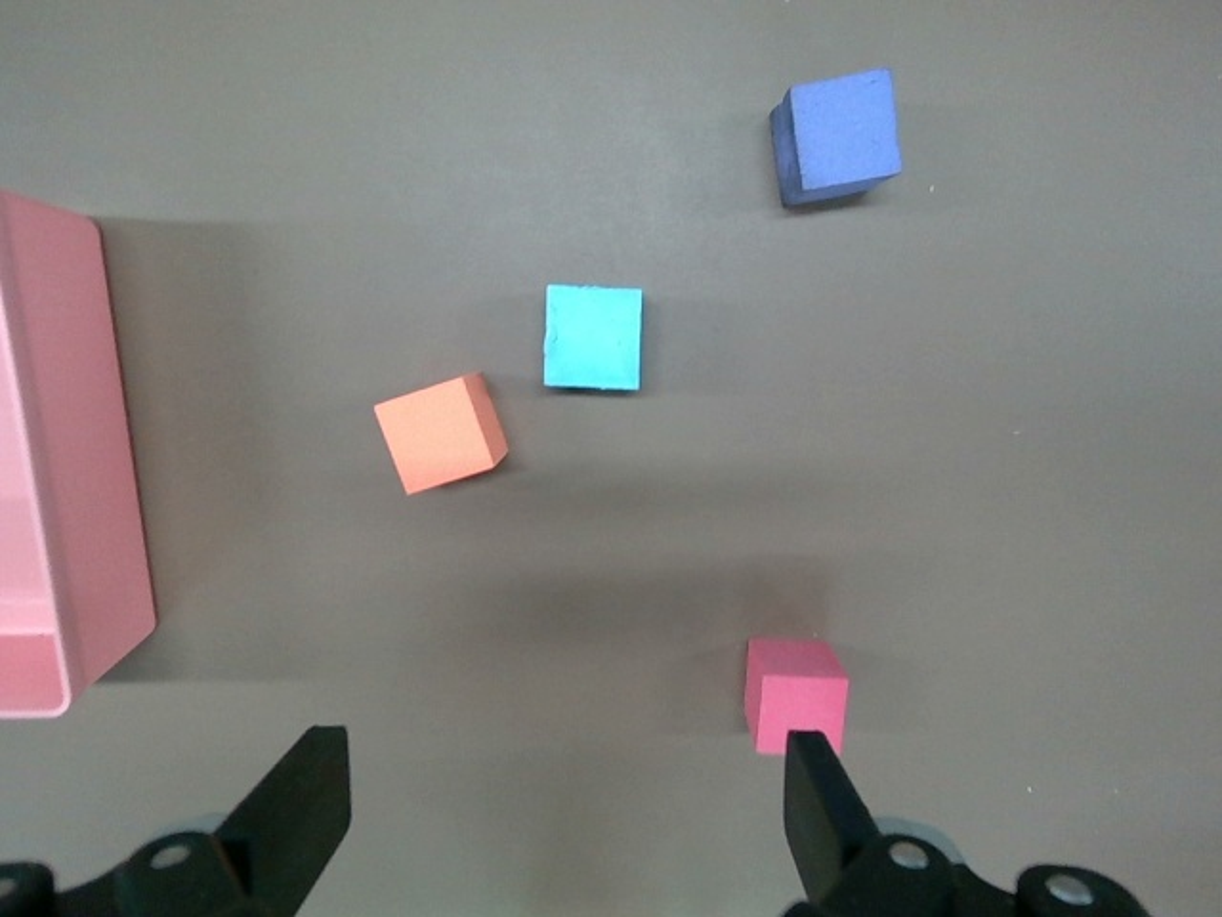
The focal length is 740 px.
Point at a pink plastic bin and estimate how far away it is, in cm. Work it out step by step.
Pixel: (73, 562)
Opposite edges: (77, 214), (77, 694)
Apparent span = 694 - 214 = 480 px
True span ~ 30.5 cm
Distance = focal length * true span / apparent span = 740 * 30.5 / 480 = 47.0 cm
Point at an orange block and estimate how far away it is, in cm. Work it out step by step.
Pixel: (443, 430)
Opposite edges: (428, 389), (457, 477)
Apparent span = sqrt((457 - 428)**2 + (477 - 389)**2) = 93 px
True span ~ 5.8 cm
Distance = focal length * true span / apparent span = 740 * 5.8 / 93 = 46.2 cm
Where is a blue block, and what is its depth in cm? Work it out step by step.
Pixel: (833, 125)
Opposite edges: (773, 148), (895, 127)
Apparent span = sqrt((895 - 773)**2 + (148 - 127)**2) = 124 px
True span ~ 7.4 cm
Distance = focal length * true span / apparent span = 740 * 7.4 / 124 = 44.2 cm
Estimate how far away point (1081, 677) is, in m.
0.555
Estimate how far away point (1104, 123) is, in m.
0.478
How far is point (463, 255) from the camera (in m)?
0.497
